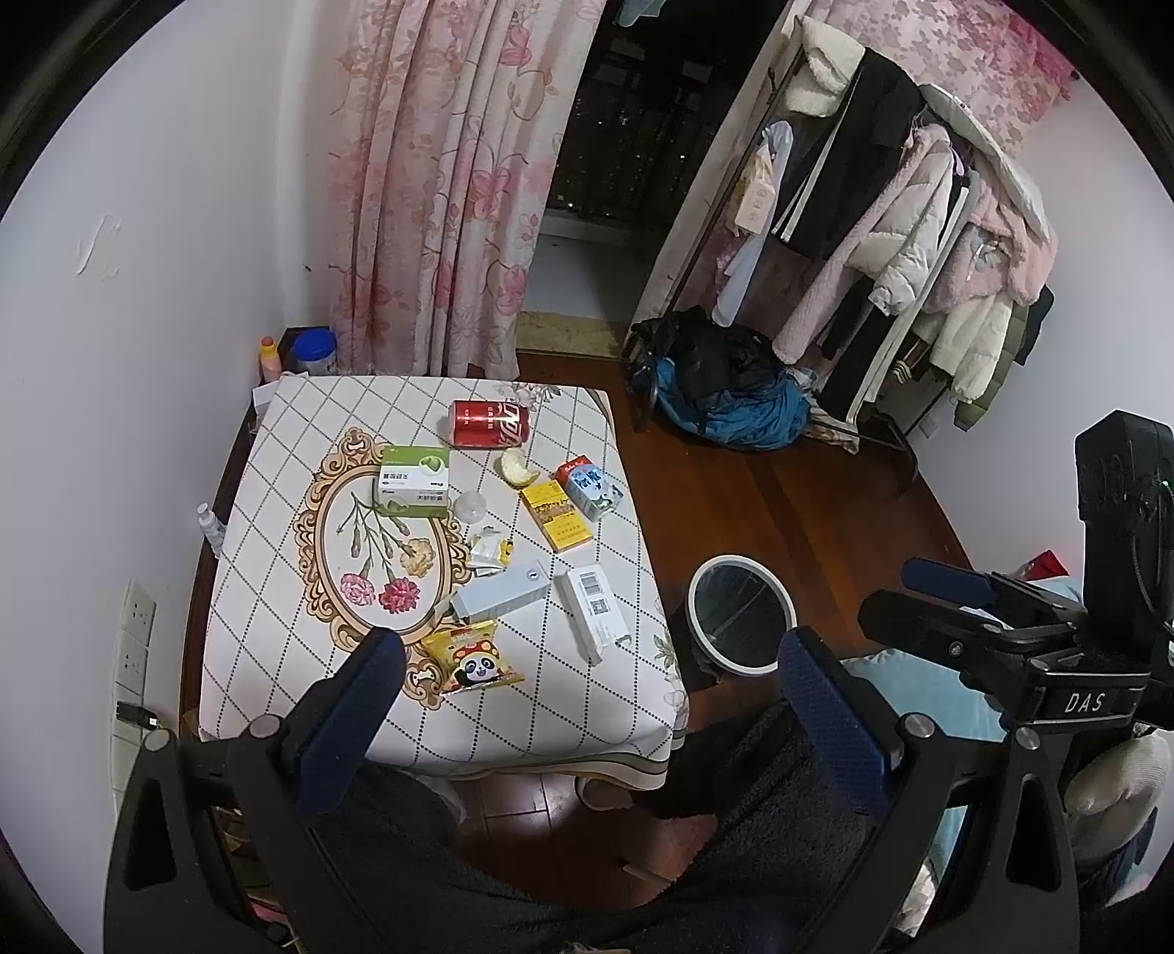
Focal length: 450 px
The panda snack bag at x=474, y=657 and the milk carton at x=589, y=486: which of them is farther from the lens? the milk carton
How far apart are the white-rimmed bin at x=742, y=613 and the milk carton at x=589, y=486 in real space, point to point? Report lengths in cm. 52.7 cm
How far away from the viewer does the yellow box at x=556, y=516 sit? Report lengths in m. 0.579 m
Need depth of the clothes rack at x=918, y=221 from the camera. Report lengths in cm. 77.9 cm
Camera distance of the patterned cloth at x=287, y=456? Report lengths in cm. 52.5 cm
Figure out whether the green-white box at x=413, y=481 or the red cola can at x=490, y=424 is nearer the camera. the green-white box
